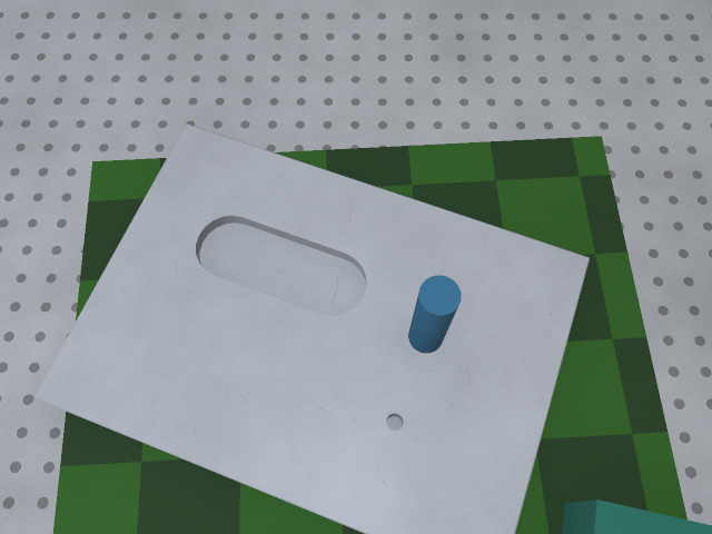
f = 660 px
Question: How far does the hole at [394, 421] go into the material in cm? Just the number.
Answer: 0.8

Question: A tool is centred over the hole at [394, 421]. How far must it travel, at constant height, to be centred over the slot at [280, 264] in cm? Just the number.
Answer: 8.3

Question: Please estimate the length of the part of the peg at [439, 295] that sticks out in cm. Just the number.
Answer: 5.2

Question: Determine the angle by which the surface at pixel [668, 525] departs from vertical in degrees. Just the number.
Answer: 90

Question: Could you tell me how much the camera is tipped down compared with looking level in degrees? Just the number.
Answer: 68

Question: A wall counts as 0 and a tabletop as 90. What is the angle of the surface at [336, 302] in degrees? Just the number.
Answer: 90

